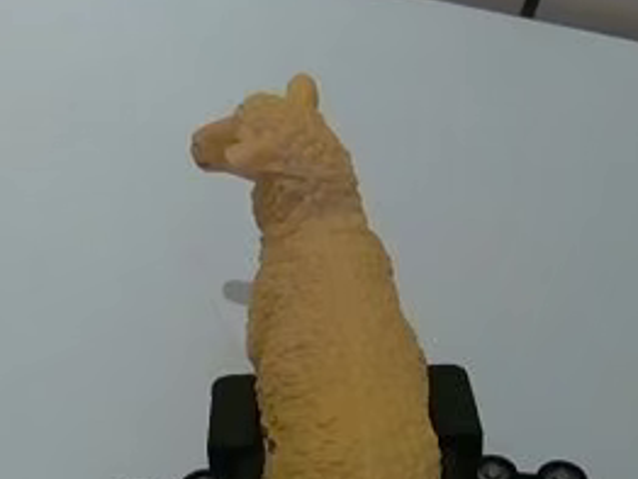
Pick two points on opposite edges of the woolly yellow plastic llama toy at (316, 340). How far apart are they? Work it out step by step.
Actual size ≈ 2.8 cm
Edge pixels: (250, 352), (410, 323)
Apparent size = √((410 - 250)² + (352 - 323)²) = 163 px
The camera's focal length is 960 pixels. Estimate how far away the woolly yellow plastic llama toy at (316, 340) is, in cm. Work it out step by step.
Depth = focal length × actual size / apparent size = 960 × 2.8 / 163 = 16.5 cm
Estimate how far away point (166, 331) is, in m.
0.21
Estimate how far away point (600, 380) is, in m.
0.22
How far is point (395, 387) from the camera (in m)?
0.15
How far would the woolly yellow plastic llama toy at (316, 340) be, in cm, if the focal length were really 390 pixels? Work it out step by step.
Depth = focal length × actual size / apparent size = 390 × 2.8 / 163 = 6.7 cm
